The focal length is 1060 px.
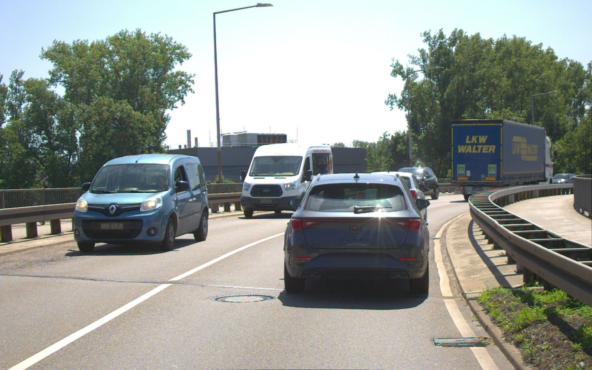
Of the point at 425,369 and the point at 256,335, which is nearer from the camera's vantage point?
the point at 425,369

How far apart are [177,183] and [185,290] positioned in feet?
25.6

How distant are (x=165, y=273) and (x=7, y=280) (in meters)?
2.27

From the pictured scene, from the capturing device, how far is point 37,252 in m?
18.9

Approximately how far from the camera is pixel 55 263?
17.6m

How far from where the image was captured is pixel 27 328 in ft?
33.6

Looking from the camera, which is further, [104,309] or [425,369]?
[104,309]

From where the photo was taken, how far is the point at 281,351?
9.01 meters

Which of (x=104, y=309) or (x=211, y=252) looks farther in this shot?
(x=211, y=252)

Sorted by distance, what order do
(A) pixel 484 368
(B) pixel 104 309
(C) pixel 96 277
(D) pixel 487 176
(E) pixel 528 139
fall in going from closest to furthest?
(A) pixel 484 368 → (B) pixel 104 309 → (C) pixel 96 277 → (D) pixel 487 176 → (E) pixel 528 139

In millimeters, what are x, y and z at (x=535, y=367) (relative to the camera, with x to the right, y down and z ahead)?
(1773, 1355, 7746)

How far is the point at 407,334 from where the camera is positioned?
9819mm

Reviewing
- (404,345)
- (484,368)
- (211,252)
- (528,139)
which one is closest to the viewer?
(484,368)

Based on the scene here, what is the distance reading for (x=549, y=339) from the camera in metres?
8.39

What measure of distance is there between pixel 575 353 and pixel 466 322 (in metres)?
2.89

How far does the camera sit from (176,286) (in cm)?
1372

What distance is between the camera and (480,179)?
170ft

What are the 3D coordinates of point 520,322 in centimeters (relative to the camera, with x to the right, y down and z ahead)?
(203, 126, 947)

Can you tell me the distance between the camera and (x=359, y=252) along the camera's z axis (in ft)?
37.5

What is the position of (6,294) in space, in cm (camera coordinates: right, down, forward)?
(-350, 137, 1284)

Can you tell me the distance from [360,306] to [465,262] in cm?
486

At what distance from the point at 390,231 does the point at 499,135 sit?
135 ft

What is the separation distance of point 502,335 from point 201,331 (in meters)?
2.88
